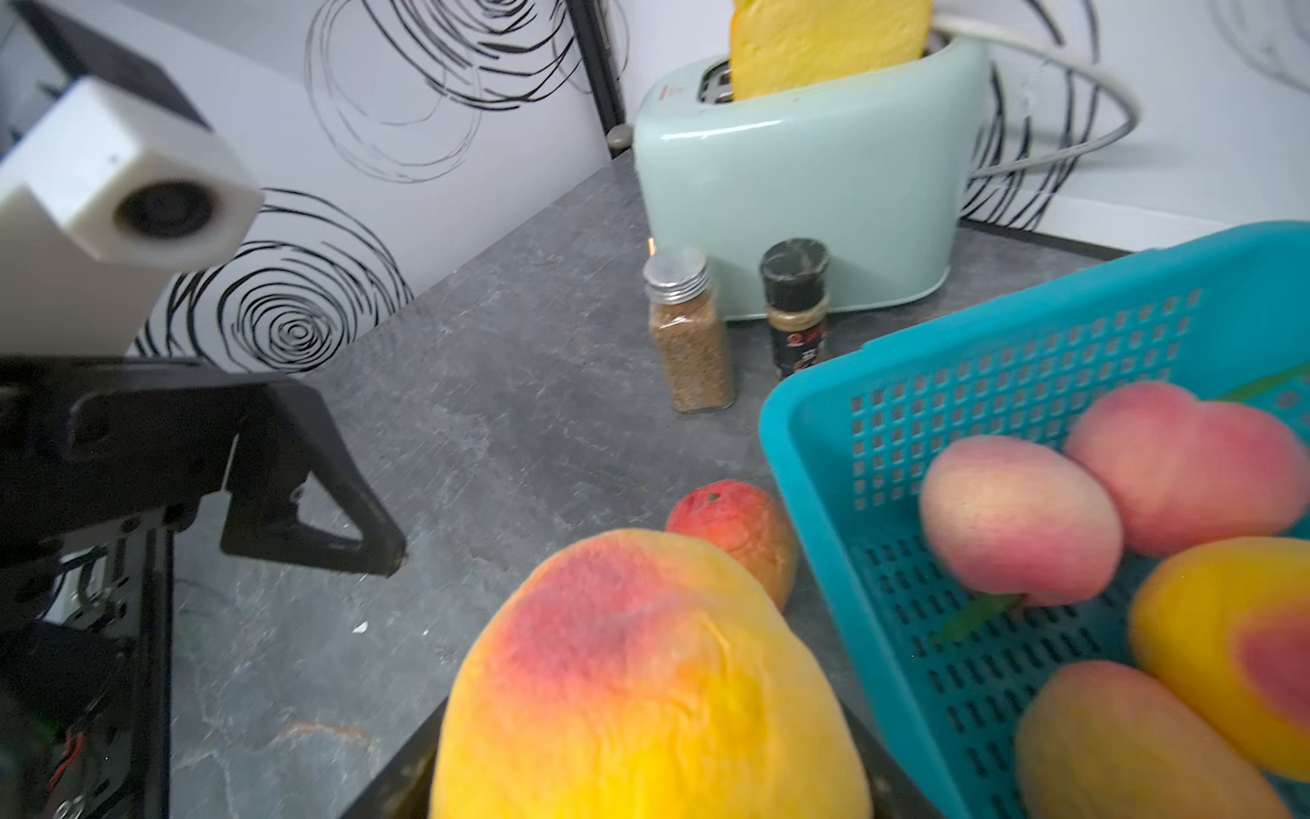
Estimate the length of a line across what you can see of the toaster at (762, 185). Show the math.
Real size: about 21.8 cm
Endpoints: (643, 195), (970, 168)
Size in pixels = sqrt((970 - 643)^2 + (195 - 168)^2) = 328 px
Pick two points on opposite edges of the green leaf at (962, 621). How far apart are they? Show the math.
Real size: about 3.9 cm
Endpoints: (932, 640), (1008, 594)
Size in pixels = sqrt((1008 - 932)^2 + (640 - 594)^2) = 89 px
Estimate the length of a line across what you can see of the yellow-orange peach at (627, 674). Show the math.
Real size: about 5.4 cm
Endpoints: (458, 674), (823, 674)
Size in pixels = 823 - 458 = 365 px
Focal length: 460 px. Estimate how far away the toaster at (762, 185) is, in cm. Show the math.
Distance = focal length * real size / size in pixels = 460 * 21.8 / 328 = 30.6 cm
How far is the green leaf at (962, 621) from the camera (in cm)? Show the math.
Distance = focal length * real size / size in pixels = 460 * 3.9 / 89 = 20.2 cm
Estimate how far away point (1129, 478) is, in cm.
20.5
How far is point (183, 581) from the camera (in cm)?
40.5
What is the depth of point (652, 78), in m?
0.659
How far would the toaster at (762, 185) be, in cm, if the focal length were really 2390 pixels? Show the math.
Distance = focal length * real size / size in pixels = 2390 * 21.8 / 328 = 158.8 cm
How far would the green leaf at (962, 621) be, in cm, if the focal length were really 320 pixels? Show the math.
Distance = focal length * real size / size in pixels = 320 * 3.9 / 89 = 14.0 cm
